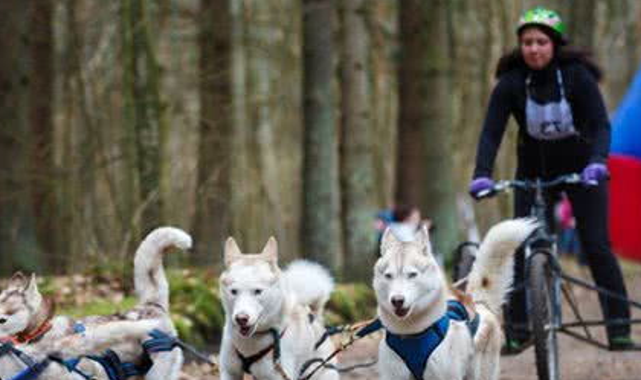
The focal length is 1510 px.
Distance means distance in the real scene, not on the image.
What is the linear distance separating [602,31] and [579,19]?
12.1 metres

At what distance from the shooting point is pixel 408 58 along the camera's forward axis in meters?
22.1

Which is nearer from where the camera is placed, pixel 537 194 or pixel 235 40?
pixel 537 194

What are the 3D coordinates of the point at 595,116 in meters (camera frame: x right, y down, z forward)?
(1.89, -0.50, 10.41)

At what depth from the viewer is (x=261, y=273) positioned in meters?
7.01

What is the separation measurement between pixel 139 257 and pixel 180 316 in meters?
5.28

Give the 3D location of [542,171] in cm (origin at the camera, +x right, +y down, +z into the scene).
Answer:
(157, -13, 1071)

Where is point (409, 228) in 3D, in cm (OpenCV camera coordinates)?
(99, 42, 1679)

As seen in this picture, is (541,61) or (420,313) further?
(541,61)

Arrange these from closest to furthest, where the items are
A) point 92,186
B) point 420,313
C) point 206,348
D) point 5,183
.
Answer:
point 420,313
point 206,348
point 5,183
point 92,186

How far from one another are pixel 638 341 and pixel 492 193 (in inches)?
257

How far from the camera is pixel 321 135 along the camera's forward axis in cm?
1866

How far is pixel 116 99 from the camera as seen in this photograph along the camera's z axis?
31.7 m

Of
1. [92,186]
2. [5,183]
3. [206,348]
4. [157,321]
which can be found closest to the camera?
[157,321]

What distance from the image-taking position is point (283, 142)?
125 feet

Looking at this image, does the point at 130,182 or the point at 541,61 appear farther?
the point at 130,182

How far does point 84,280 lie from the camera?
15686mm

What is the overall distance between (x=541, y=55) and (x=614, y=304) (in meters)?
1.90

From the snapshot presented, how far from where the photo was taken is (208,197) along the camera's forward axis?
19.7 meters

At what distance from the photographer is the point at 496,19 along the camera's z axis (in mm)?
34473

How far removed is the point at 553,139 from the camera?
10.5m

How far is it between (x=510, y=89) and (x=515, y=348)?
182 centimetres

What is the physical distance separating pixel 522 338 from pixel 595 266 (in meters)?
0.74
